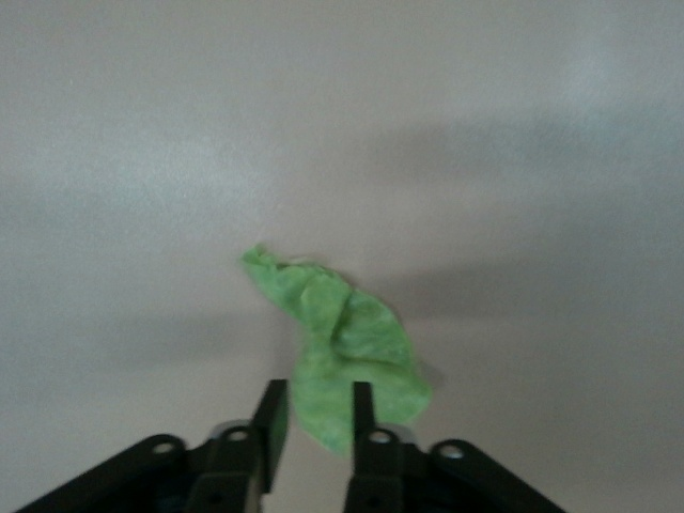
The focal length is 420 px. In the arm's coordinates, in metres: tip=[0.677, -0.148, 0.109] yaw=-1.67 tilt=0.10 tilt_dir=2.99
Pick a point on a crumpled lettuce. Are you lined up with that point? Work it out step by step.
Crumpled lettuce: pixel (344, 331)
Spot straight below the gripper: (330, 327)
Gap right in the image ≈ 0.009 m
Gap up in the image ≈ -0.004 m
Image right, in the arm's axes = (cos(yaw), sin(yaw)) = (cos(-1.67), sin(-1.67)) = (-0.099, -0.995)
Image up, in the arm's axes = (-sin(yaw), cos(yaw)) = (0.995, -0.099)
Move = gap right × image right + gap up × image up = 0.009 × (-0.099, -0.995) + (-0.004) × (0.995, -0.099) = (-0.005, -0.009) m
New position = tip + move = (0.677, -0.148) + (-0.005, -0.009) = (0.672, -0.157) m
Distance to move = √((-0.005)² + (-0.009)²) = 0.010 m
Lined up (within 0.02 m)? 0.010 < 0.02, so yes
